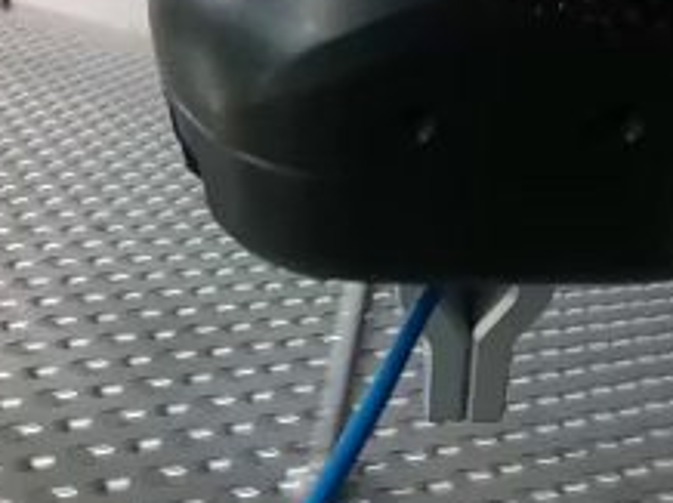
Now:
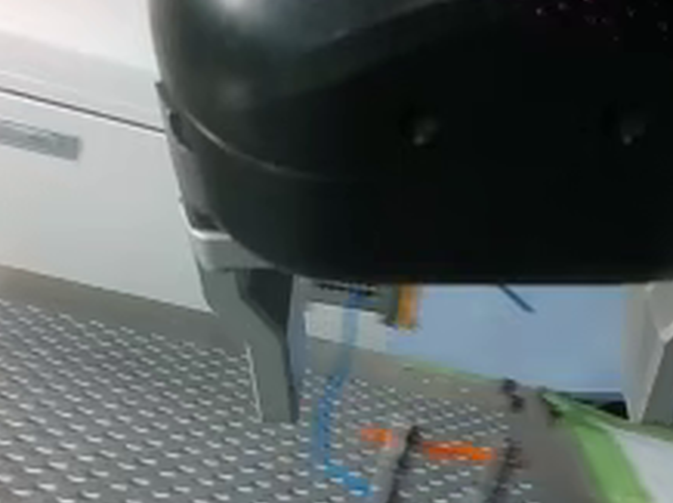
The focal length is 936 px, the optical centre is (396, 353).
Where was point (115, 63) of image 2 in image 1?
out of view
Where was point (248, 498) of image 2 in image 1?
hidden
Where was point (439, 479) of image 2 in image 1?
hidden
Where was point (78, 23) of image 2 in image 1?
out of view
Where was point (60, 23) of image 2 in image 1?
out of view
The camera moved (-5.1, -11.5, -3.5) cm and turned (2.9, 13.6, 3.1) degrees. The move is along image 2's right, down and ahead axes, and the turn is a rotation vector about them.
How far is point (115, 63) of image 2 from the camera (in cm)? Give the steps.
Match in image 1: out of view, so can't triangulate
Depth by eye: about 121.0 cm
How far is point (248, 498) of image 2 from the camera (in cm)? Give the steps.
Match in image 1: hidden, so can't triangulate
Depth by eye: about 48.0 cm
